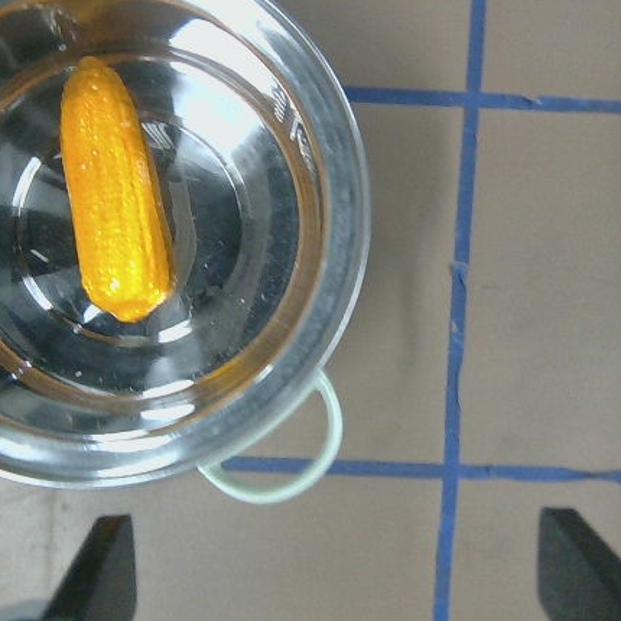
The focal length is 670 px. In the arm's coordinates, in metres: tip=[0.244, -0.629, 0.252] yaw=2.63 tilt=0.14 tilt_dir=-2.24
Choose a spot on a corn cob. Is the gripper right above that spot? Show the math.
Corn cob: pixel (111, 191)
Spot straight below the gripper: (294, 398)
Offset right in the picture ≈ -0.093 m
Offset up in the picture ≈ 0.114 m
Picture right, in the arm's axes = (cos(yaw), sin(yaw)) = (cos(2.63), sin(2.63)) = (-0.872, 0.490)
Picture up, in the arm's axes = (-sin(yaw), cos(yaw)) = (-0.490, -0.872)
Move = offset right × picture right + offset up × picture up = -0.093 × (-0.872, 0.490) + 0.114 × (-0.490, -0.872) = (0.025, -0.145) m
Goal = tip + move = (0.244, -0.629) + (0.025, -0.145) = (0.269, -0.774) m
Distance to move = √(0.025² + (-0.145)²) = 0.147 m
Lined up (within 0.02 m)? 0.147 ≥ 0.02, so no
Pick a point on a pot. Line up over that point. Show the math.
Pot: pixel (354, 227)
Spot straight below the gripper: (294, 398)
Offset right in the picture ≈ 0.023 m
Offset up in the picture ≈ 0.090 m
Picture right, in the arm's axes = (cos(yaw), sin(yaw)) = (cos(2.63), sin(2.63)) = (-0.872, 0.490)
Picture up, in the arm's axes = (-sin(yaw), cos(yaw)) = (-0.490, -0.872)
Move = offset right × picture right + offset up × picture up = 0.023 × (-0.872, 0.490) + 0.090 × (-0.490, -0.872) = (-0.064, -0.067) m
Goal = tip + move = (0.244, -0.629) + (-0.064, -0.067) = (0.180, -0.696) m
Distance to move = √((-0.064)² + (-0.067)²) = 0.093 m
Lined up already (within 0.02 m)? 0.093 ≥ 0.02, so no
